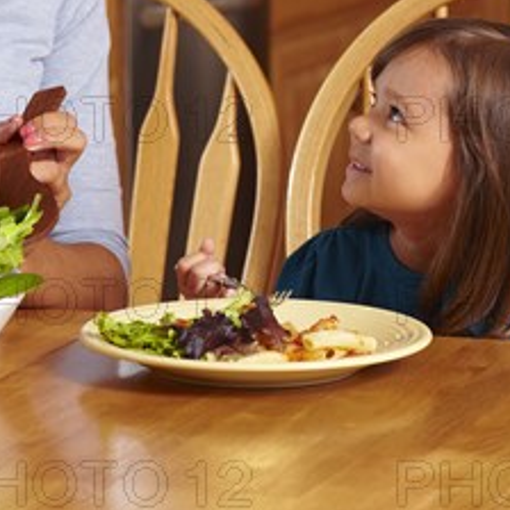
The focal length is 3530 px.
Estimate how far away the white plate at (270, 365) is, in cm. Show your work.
Edge pixels: (81, 343), (432, 343)
Actual size ≈ 28.2 cm
Size in the image = 432 - 81 = 351 px
Depth = focal length × actual size / size in the image = 3530 × 28.2 / 351 = 283.6 cm
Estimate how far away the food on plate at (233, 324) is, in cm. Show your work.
Edge pixels: (102, 339), (374, 340)
Actual size ≈ 21.9 cm
Size in the image = √((374 - 102)² + (340 - 339)²) = 272 px
Depth = focal length × actual size / size in the image = 3530 × 21.9 / 272 = 284.2 cm
